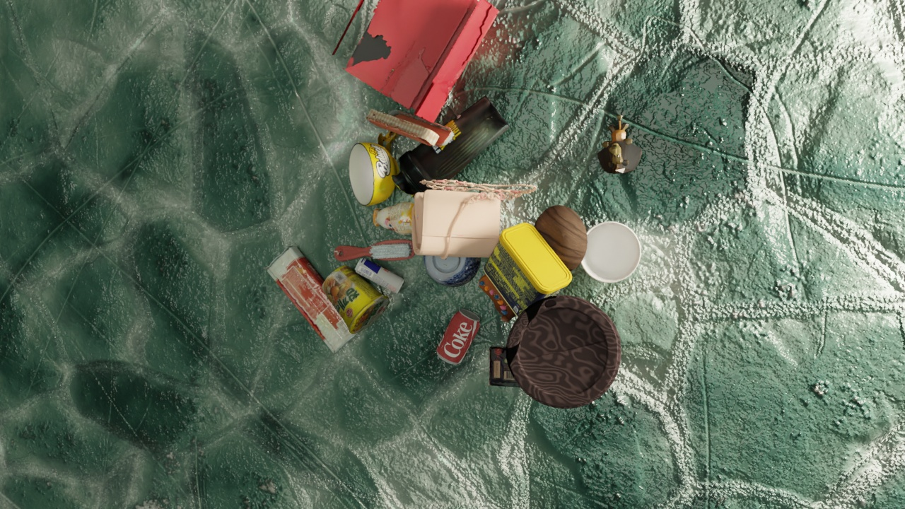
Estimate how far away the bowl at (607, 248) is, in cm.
112.8
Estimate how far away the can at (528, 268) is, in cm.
112.8
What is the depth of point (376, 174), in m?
1.178
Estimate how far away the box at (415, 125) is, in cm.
115.0
